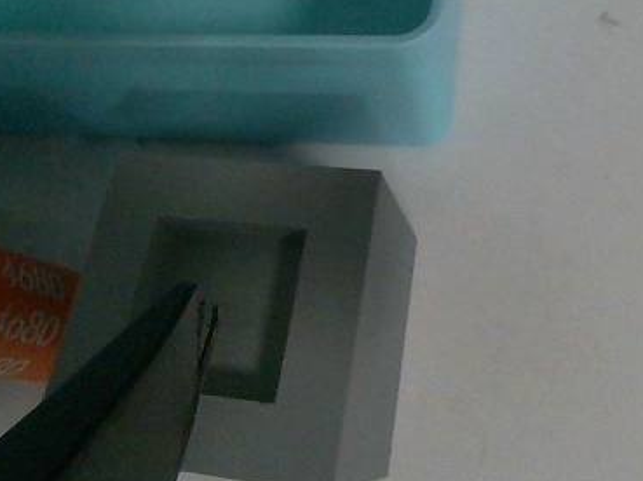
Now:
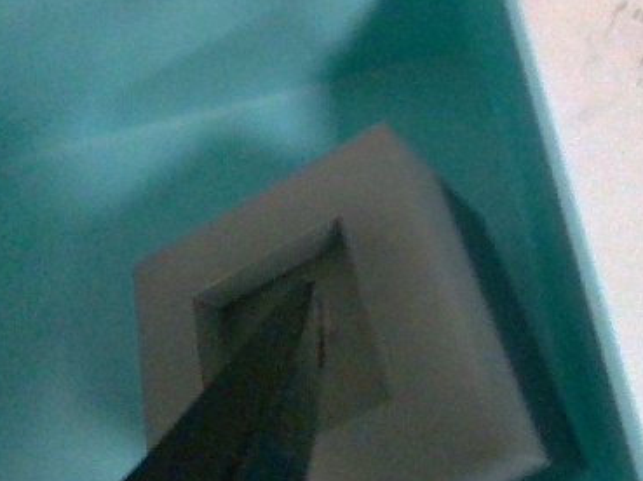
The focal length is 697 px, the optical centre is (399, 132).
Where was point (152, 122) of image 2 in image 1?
out of view
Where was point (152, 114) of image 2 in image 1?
out of view
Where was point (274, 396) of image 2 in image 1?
on the gripper
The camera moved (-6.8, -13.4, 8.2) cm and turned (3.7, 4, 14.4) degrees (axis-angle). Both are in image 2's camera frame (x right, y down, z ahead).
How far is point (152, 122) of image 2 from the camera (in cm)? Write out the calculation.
In image 1: out of view, so can't triangulate
Estimated depth ≈ 32.3 cm
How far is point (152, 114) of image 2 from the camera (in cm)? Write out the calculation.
In image 1: out of view, so can't triangulate
Estimated depth ≈ 31.8 cm
